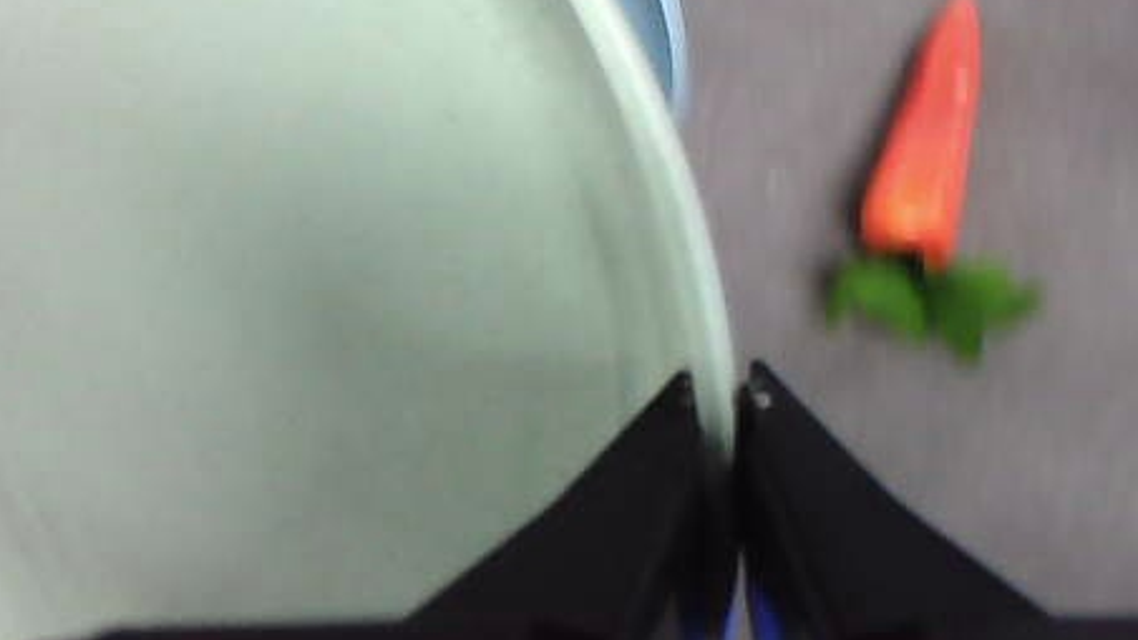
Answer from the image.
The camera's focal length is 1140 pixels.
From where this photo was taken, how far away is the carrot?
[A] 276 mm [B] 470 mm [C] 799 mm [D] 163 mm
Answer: [B] 470 mm
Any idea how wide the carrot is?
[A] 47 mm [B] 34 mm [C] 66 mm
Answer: [B] 34 mm
